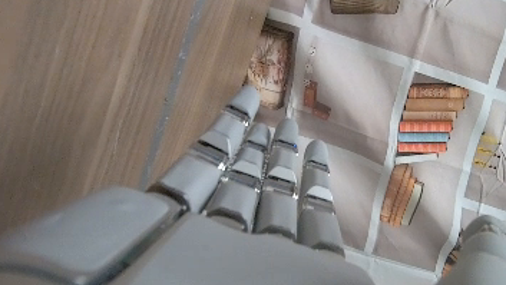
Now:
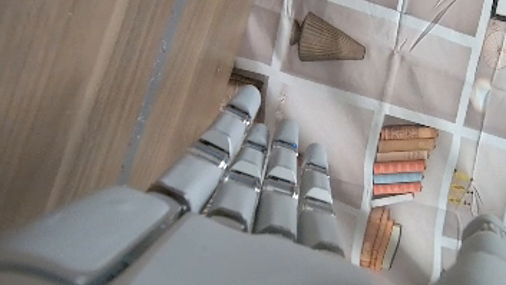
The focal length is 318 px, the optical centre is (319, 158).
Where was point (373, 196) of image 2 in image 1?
[397, 154]
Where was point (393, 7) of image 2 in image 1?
out of view
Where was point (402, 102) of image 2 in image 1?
[433, 60]
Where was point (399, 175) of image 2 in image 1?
[424, 134]
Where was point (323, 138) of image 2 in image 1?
[351, 92]
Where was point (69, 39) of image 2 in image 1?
out of view
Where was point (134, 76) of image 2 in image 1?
[176, 13]
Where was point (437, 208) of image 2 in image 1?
[461, 170]
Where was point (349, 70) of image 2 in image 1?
[381, 25]
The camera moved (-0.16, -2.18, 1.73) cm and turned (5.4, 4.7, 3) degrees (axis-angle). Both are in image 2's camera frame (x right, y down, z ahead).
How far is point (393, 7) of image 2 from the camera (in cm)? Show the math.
Match in image 1: out of view, so can't triangulate
Depth by eye ≈ 56.5 cm
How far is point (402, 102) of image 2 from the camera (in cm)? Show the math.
Match in image 1: (433, 60)
Lens distortion: small, but non-square pixels can throw off triangulation
Depth by eye ≈ 58.3 cm
